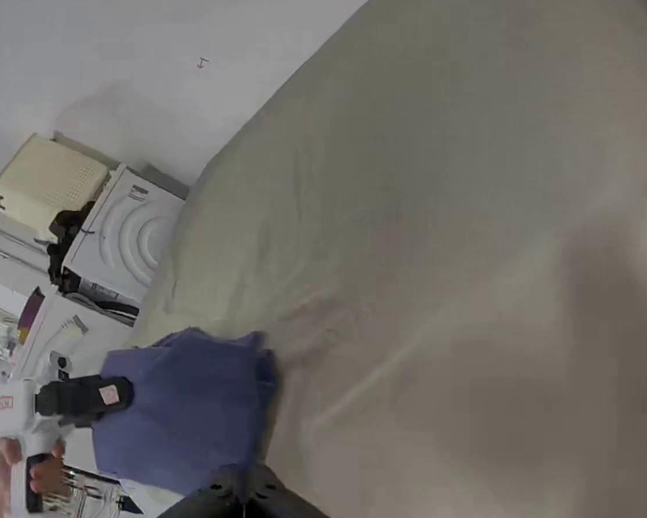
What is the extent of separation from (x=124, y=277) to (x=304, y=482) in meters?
1.163

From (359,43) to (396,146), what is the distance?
0.429 m

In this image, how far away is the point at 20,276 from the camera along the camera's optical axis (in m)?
1.376

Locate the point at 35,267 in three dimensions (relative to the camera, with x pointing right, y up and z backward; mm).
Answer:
(-1707, 29, -1461)

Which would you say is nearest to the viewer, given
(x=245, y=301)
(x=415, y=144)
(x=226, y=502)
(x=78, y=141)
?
(x=226, y=502)

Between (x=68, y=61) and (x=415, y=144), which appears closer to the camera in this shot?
(x=415, y=144)

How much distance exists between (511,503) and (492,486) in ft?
0.041

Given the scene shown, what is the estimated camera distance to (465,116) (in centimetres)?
24.9

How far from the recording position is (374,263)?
0.819ft

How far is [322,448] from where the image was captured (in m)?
0.194

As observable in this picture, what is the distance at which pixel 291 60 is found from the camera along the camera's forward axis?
0.997m

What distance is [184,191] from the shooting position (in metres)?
1.552

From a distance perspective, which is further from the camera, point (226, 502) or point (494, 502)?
point (494, 502)

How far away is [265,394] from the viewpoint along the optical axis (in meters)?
0.261

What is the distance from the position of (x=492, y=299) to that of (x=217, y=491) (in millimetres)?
160

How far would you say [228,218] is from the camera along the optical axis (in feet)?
2.025

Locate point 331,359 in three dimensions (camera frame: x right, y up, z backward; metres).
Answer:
(0.007, -0.072, -0.231)

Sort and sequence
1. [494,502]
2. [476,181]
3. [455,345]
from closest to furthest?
[494,502] → [455,345] → [476,181]

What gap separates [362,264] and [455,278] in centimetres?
8.4

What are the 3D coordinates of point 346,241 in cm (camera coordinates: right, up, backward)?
(2.1, 1.6, -28.8)

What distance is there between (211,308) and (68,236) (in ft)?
3.193

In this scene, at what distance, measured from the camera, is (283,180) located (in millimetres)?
485

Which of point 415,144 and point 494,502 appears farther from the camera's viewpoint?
point 415,144
